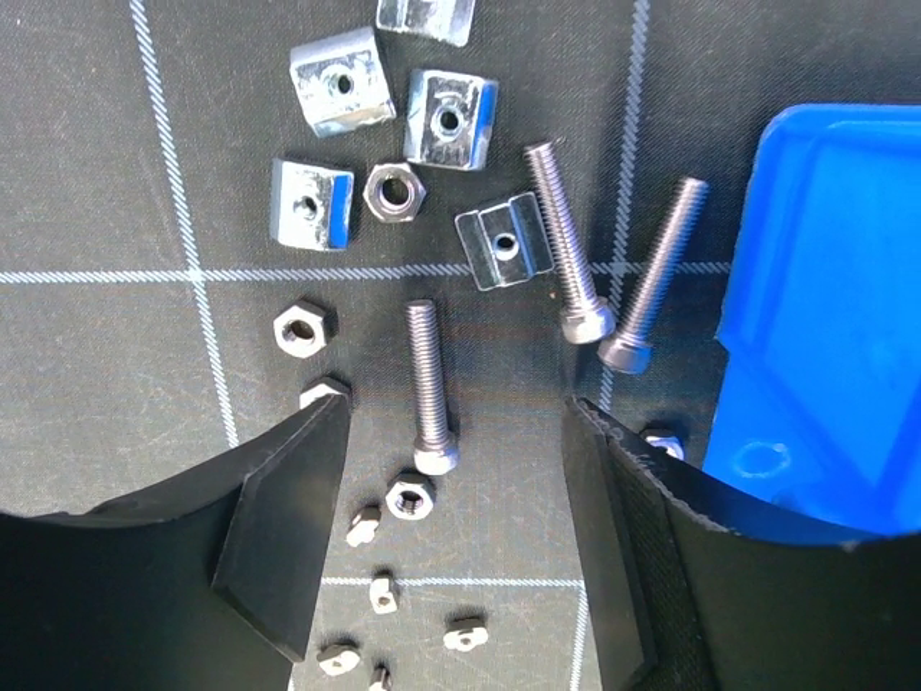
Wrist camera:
If the gripper moves 10 mm in the direction it points, is it still short of the hex nut at (395,190), or not? (Y/N) -> Y.
What is the distance that the fingertips are from the thin grey-silver metal screw at (436,445)? -> 16 mm.
Tell me the sideways distance I'd have to cover to line up with the hex nut at (395,190). -> Left: 14 mm.
